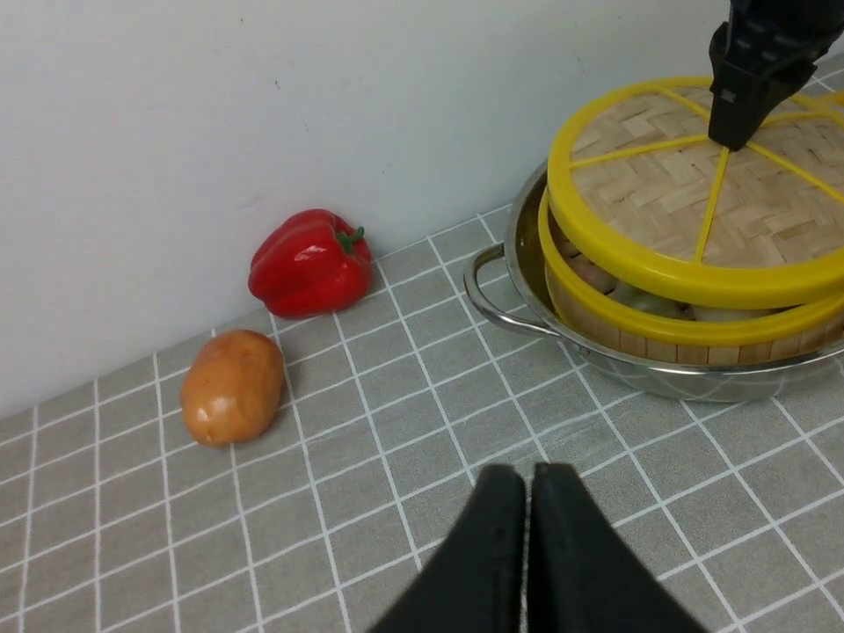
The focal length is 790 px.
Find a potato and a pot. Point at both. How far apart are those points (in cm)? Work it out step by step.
Potato: pixel (234, 379), depth ≈ 52.7 cm
Pot: pixel (714, 383), depth ≈ 45.4 cm
Difference in the image plane ≈ 29.9 cm
Depth difference = 52.7 − 45.4 = 7.3 cm
Straight-line distance = √(difference in the image plane² + depth difference²) = √(29.9² + 7.3²) = 30.8 cm
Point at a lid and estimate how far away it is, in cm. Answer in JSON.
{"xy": [749, 229], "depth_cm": 45.1}
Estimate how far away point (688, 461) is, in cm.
47.2
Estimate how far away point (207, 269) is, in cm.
61.9
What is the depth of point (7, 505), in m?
0.556
